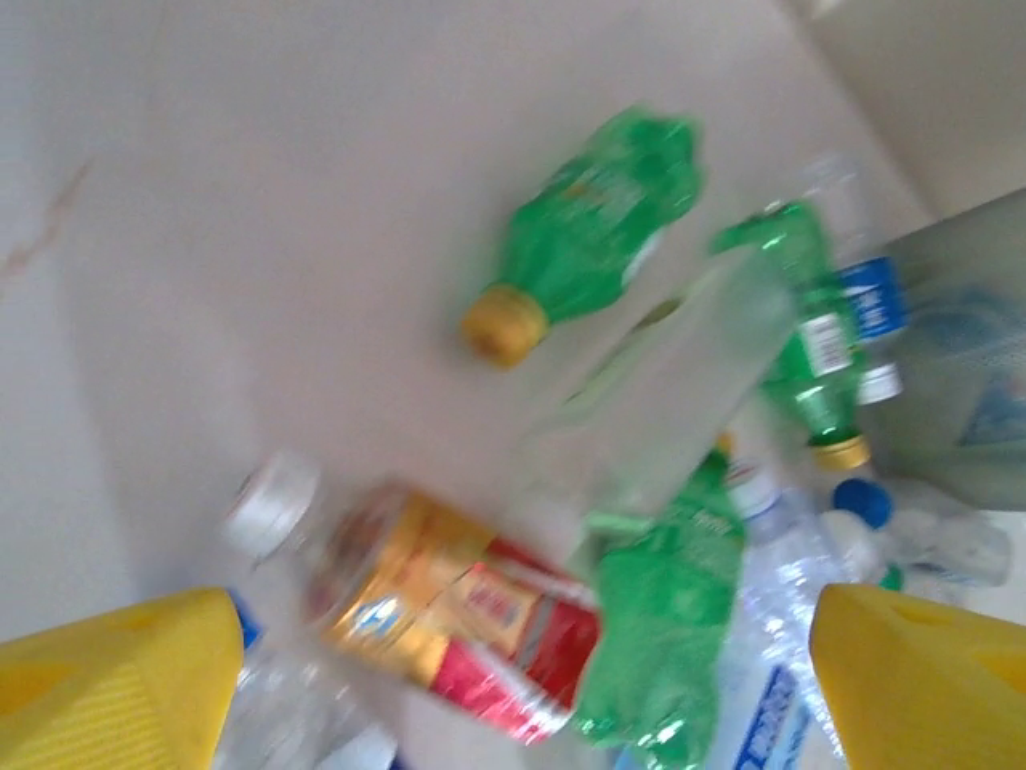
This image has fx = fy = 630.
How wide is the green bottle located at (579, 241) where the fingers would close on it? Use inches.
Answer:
2.1 inches
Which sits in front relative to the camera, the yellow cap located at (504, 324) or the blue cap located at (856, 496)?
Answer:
The yellow cap
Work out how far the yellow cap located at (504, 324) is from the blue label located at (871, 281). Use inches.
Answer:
10.4 inches
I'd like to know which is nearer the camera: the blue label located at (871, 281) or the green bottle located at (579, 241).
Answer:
The green bottle
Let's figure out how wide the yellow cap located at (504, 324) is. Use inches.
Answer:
1.1 inches
